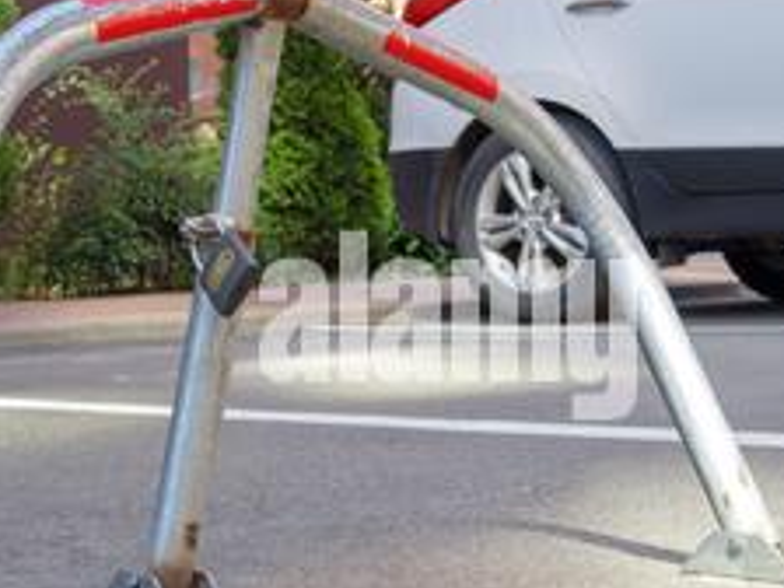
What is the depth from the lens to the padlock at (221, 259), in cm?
288.7
